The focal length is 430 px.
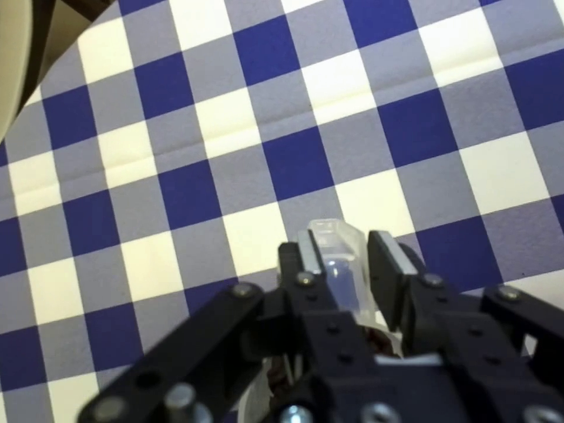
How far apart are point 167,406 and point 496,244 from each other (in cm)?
24.9

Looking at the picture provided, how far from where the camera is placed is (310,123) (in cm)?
30.3

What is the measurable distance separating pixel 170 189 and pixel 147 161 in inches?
1.13

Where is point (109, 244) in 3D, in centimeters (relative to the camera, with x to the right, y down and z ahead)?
(-13.1, 2.5, 32.3)

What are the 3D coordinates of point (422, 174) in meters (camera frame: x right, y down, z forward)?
(0.091, -0.024, 0.287)

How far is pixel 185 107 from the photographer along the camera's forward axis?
320mm

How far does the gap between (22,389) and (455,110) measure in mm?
377

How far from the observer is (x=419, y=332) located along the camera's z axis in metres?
0.12

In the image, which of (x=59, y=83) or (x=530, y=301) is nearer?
(x=530, y=301)

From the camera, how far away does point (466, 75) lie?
28.7 cm

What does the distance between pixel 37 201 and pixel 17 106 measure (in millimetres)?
467

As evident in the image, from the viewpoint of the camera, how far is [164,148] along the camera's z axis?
321 millimetres

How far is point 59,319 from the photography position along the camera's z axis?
325mm

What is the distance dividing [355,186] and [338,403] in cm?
22.6

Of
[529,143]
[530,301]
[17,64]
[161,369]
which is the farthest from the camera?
[17,64]

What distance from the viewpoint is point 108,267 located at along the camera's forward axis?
32.1cm

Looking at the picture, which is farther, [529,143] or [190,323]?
[529,143]

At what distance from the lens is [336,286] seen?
0.18 metres

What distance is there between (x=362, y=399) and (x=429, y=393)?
2.1cm

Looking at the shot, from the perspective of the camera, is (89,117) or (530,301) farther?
(89,117)

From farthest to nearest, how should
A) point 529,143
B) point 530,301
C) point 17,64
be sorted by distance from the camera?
point 17,64 → point 529,143 → point 530,301

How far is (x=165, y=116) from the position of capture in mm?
322

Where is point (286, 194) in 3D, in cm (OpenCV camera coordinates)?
(0.3, -1.2, 30.2)
